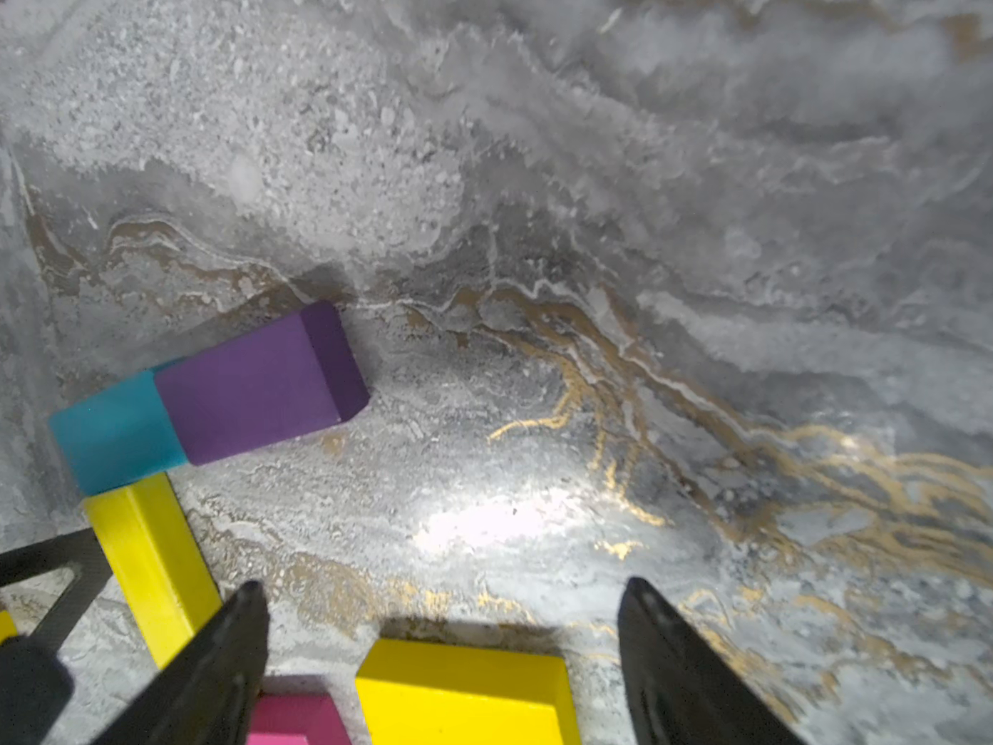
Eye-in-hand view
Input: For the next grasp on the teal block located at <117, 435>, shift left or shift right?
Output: Hmm, left.
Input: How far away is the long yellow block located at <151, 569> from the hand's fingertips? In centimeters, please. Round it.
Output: About 13 cm from the long yellow block located at <151, 569>.
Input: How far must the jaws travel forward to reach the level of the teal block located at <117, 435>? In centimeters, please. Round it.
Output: I'd say 6 cm.
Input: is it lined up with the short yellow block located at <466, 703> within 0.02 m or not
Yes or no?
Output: no
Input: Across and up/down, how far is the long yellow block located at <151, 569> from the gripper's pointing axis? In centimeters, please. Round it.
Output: To line the gripper up with the long yellow block located at <151, 569> in its own frame, it should move 11 cm to the left and 6 cm down.
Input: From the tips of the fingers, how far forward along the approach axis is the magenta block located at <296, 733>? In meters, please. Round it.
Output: That'd be 0.03 m.
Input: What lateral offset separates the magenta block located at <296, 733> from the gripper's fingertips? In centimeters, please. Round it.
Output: Approximately 5 cm to the left.
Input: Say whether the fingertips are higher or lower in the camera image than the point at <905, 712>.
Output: The fingertips are higher in the camera image.
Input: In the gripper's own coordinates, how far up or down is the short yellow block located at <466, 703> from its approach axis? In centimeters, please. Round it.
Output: In the tool frame, the vertical correction needed to align with the short yellow block located at <466, 703> is 5 cm down.
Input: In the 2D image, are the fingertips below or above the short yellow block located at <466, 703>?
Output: In the 2D image, the fingertips are above the short yellow block located at <466, 703>.
